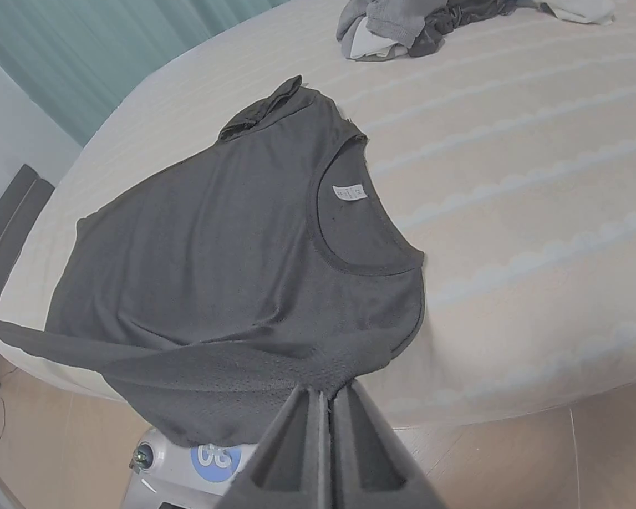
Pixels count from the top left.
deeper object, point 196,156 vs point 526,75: point 196,156
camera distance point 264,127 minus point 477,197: 179 millimetres
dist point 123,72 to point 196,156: 1853 millimetres
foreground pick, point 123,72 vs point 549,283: point 549,283
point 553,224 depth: 190 millimetres
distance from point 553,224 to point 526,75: 231 millimetres
